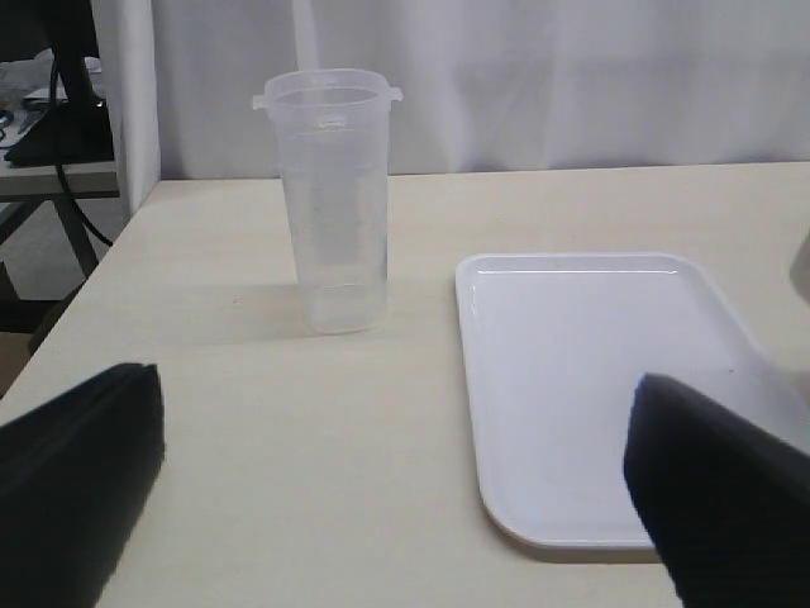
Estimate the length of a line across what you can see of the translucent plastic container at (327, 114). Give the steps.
Physical size: about 17.4 cm
Opposite edges: (320, 71), (379, 319)
Size in the image = sqrt((379 - 320)^2 + (319 - 71)^2) = 255 px
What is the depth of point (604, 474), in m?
0.335
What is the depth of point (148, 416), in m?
0.090
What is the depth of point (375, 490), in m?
0.329
